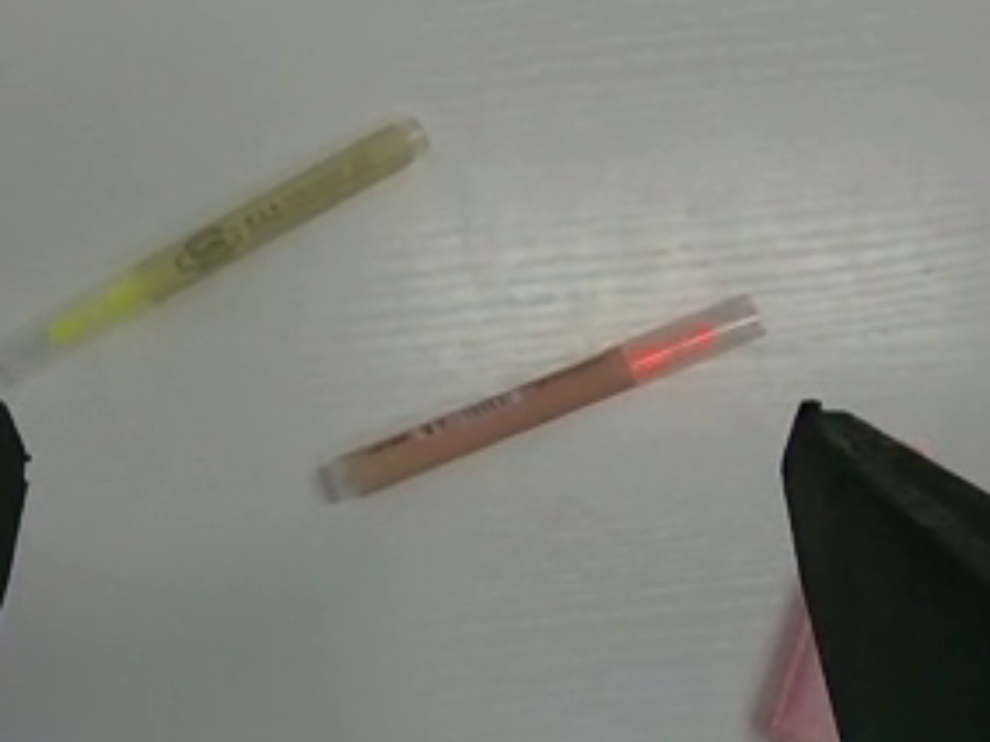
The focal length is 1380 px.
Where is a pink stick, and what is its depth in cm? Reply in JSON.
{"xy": [543, 397], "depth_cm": 35.0}
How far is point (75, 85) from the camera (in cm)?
34.9
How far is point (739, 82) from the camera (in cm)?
37.7
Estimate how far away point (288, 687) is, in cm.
33.7
